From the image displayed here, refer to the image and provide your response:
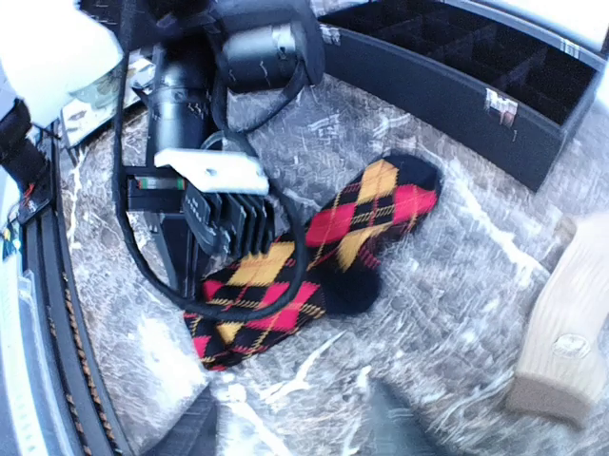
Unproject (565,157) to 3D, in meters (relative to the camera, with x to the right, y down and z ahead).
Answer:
(0.299, -0.079, 0.270)

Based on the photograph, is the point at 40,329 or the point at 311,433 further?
the point at 40,329

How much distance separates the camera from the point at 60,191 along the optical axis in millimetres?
373

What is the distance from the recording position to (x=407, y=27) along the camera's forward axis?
1.238 feet

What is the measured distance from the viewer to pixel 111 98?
46.3 cm

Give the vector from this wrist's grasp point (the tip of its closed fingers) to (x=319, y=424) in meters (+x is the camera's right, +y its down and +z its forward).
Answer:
(0.015, 0.072, 0.088)

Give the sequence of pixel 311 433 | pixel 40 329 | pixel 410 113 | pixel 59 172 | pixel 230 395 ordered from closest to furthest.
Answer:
1. pixel 311 433
2. pixel 230 395
3. pixel 40 329
4. pixel 410 113
5. pixel 59 172

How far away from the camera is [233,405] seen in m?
0.195

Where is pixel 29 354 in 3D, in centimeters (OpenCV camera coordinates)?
(-26.1, 12.4, 22.9)

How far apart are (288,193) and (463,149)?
7.22 inches

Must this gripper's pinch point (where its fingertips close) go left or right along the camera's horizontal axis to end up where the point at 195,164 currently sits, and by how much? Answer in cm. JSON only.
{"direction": "left", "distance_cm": 4.8}

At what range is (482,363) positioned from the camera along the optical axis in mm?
182

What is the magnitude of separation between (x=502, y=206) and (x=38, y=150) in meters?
0.600

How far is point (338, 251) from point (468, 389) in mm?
135

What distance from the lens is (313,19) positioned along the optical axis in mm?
172

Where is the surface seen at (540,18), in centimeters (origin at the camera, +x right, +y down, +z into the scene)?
(37.5, -32.3, 32.9)

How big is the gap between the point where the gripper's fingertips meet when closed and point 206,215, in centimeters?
8.2

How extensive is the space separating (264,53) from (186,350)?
21.0 centimetres

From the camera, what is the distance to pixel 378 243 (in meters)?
0.238

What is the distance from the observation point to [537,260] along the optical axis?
215 millimetres

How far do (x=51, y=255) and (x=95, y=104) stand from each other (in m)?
0.301

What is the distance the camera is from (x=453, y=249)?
9.28 inches

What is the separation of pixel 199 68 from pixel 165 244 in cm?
11.9

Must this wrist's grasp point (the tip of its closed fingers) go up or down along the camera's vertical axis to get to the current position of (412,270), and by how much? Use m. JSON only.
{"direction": "up", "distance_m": 0.021}

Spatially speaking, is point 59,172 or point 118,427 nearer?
point 118,427

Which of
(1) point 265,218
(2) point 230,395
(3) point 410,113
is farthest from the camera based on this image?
(3) point 410,113

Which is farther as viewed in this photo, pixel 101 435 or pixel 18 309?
pixel 18 309
